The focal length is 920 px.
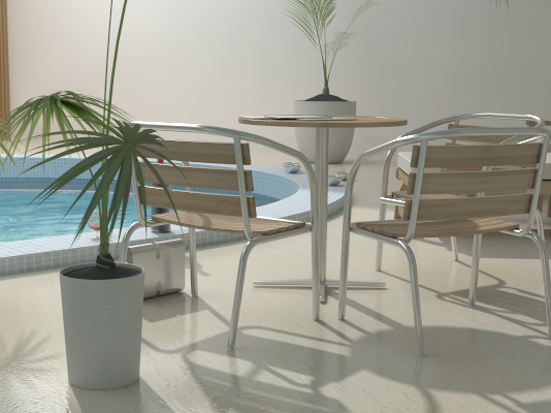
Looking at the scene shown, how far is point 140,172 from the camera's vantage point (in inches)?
90.4

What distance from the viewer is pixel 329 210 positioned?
5.93 m

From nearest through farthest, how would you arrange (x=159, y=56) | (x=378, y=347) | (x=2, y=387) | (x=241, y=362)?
1. (x=2, y=387)
2. (x=241, y=362)
3. (x=378, y=347)
4. (x=159, y=56)

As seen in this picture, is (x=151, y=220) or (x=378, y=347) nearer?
(x=378, y=347)

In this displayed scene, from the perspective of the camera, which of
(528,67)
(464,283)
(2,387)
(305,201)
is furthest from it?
(528,67)

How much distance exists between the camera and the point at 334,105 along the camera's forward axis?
9316 mm

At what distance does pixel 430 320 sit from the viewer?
134 inches

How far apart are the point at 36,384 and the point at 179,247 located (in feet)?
3.95

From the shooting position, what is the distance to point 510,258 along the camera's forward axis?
4.61 metres

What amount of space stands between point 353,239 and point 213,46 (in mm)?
6405

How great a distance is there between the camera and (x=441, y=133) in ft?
9.58

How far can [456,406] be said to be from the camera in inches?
99.3

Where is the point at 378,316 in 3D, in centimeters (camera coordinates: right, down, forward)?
(39, 41, 346)

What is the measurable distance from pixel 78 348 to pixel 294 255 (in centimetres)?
214

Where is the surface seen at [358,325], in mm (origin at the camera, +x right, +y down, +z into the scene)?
(301, 432, 3326)

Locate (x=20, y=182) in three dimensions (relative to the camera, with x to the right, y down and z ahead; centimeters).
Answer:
(-259, -25, 920)

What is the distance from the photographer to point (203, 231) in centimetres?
484

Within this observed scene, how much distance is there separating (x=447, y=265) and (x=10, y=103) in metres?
9.20

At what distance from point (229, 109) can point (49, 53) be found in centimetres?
272

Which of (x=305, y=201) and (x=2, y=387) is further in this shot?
(x=305, y=201)

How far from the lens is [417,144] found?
10.2m

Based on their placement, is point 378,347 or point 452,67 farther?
point 452,67

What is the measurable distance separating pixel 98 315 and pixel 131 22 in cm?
935
